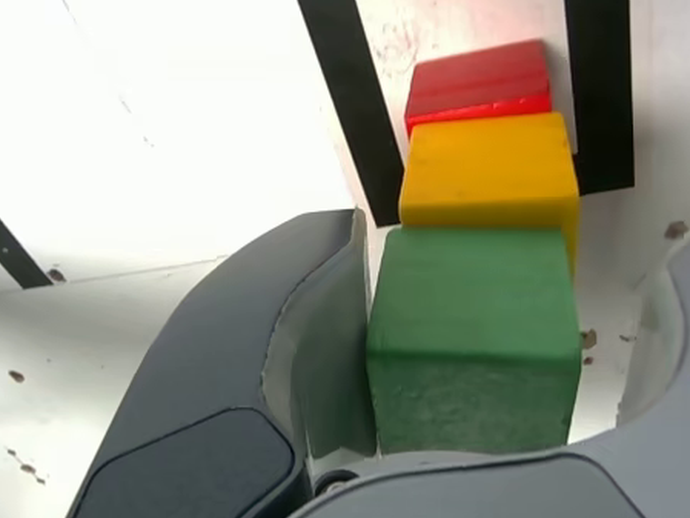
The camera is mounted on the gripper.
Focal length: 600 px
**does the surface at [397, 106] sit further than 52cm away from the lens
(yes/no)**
no

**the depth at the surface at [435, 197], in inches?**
Approximately 5.4in.

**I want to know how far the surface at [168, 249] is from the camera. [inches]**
Approximately 10.7in.

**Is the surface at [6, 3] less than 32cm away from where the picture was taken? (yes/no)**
yes

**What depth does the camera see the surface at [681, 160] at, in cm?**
Approximately 20.4cm.

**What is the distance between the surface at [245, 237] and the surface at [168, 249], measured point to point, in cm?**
Close to 3.9cm.

